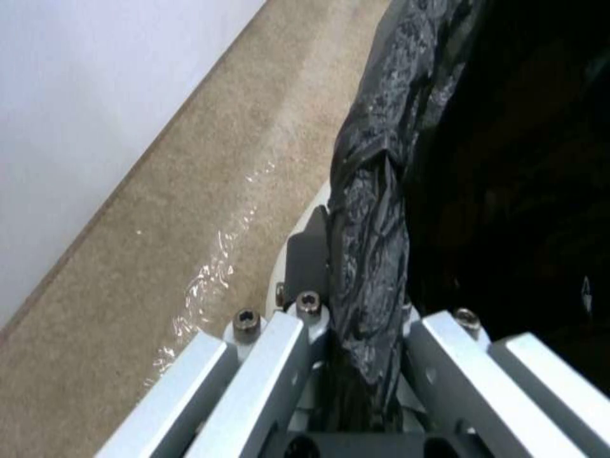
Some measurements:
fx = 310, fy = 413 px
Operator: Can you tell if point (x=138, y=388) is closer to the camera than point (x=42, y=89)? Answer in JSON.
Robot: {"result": false}
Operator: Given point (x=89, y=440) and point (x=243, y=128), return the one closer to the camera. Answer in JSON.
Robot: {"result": "point (x=89, y=440)"}
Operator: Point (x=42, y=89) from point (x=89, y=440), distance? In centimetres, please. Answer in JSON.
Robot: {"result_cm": 24.8}
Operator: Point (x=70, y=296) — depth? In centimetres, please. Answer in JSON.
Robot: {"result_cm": 35.0}
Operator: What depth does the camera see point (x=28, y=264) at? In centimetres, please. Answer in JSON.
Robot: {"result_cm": 31.3}
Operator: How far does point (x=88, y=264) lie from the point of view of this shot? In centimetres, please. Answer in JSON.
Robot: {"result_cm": 37.4}
